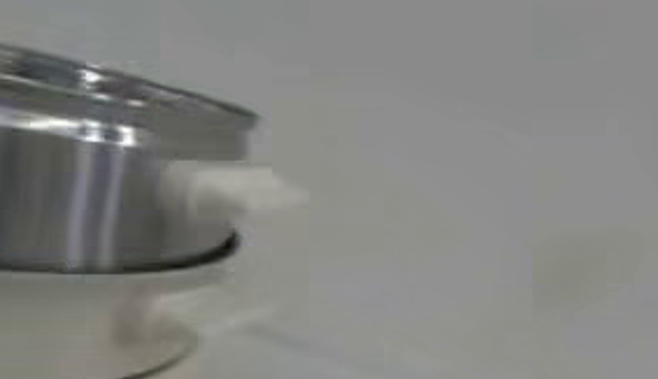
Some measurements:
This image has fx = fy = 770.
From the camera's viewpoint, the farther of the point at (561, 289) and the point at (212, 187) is the point at (561, 289).
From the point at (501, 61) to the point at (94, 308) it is 17.8 inches.
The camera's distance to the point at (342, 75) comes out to 28.0 inches.
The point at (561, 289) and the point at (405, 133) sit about 7.8 inches from each other.
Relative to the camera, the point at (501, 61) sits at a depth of 26.6 inches.
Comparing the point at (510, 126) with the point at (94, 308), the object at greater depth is the point at (510, 126).
